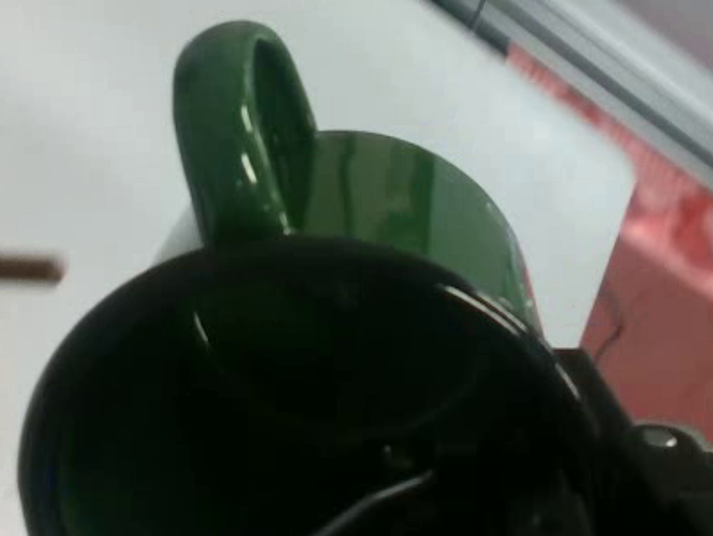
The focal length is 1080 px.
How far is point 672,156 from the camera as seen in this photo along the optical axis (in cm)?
100.0

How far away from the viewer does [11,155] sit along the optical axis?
0.526 m

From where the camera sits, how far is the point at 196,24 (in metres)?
0.628

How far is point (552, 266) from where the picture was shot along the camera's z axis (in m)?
0.665

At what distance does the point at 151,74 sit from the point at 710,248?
739 millimetres

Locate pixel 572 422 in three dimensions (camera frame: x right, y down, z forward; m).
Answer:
(0.027, 0.019, 0.139)

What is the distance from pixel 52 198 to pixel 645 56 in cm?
60.7

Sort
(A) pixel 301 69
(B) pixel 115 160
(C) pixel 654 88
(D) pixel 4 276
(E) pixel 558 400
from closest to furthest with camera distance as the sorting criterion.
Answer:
(E) pixel 558 400 → (D) pixel 4 276 → (B) pixel 115 160 → (A) pixel 301 69 → (C) pixel 654 88

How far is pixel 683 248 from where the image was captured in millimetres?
1157

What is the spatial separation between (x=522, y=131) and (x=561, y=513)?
24.47 inches

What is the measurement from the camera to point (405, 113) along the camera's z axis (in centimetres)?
67.4

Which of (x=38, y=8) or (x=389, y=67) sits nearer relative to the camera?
(x=38, y=8)

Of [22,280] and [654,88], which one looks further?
[654,88]

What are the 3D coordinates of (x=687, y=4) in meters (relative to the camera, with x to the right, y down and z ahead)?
(0.333, -0.266, 1.084)

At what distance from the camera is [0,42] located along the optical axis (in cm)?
55.6

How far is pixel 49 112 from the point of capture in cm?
54.8

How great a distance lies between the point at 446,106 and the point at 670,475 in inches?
22.90

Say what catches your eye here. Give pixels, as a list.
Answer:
- green mug [380, 212]
